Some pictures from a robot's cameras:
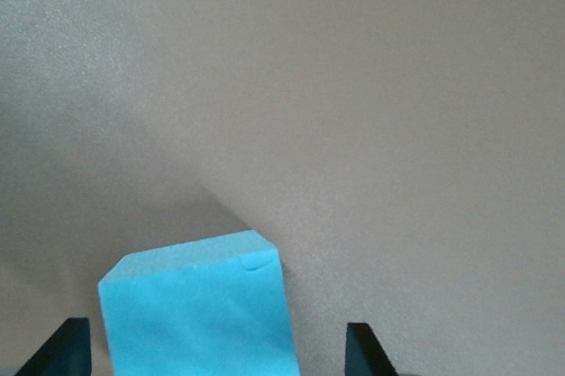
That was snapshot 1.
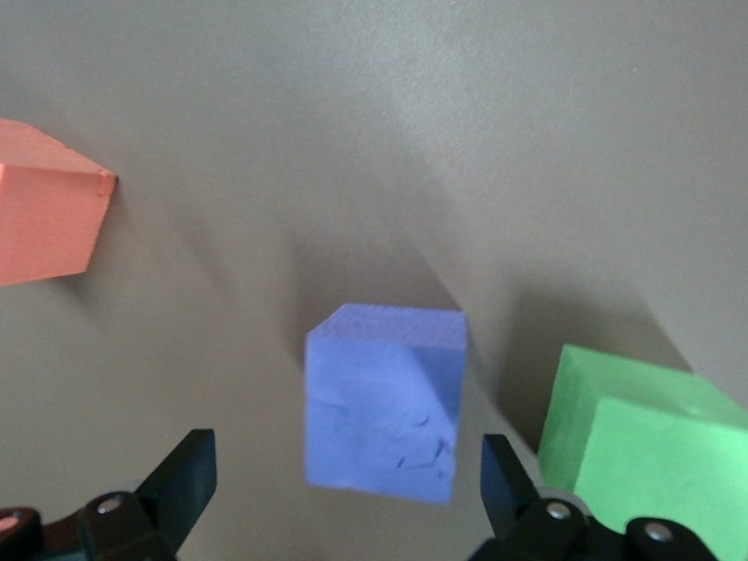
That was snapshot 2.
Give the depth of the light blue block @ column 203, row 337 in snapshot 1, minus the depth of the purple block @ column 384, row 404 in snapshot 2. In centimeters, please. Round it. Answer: -3 cm
